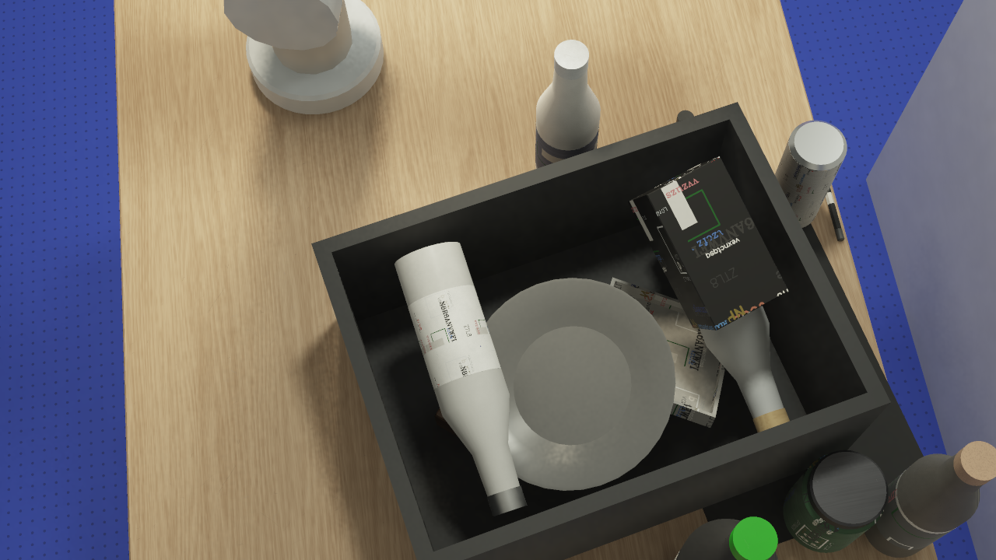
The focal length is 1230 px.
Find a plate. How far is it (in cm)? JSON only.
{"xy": [581, 382], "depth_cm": 107.6}
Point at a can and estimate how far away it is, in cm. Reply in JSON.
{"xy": [810, 166], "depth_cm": 112.4}
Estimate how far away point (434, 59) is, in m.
1.33
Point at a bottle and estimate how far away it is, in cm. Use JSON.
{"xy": [566, 108], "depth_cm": 111.0}
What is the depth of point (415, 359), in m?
1.20
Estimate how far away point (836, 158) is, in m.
1.12
